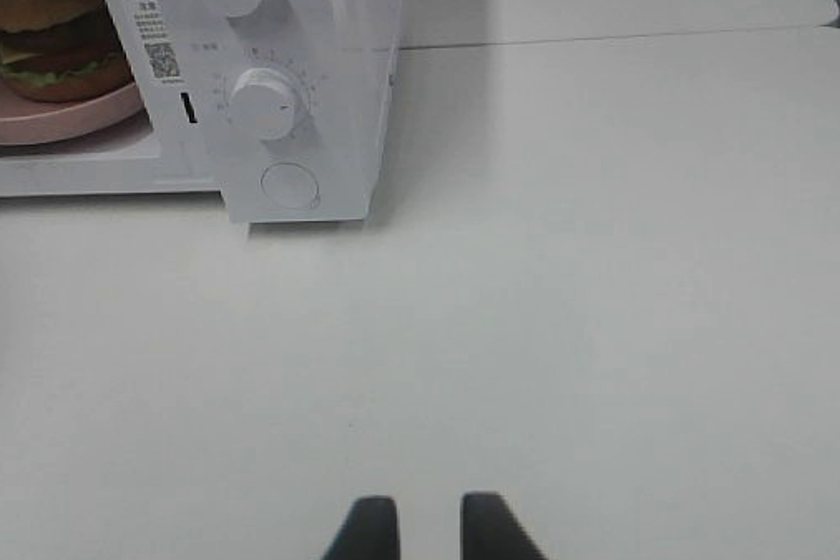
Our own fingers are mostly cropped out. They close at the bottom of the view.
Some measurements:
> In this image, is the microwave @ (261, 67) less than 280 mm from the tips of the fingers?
no
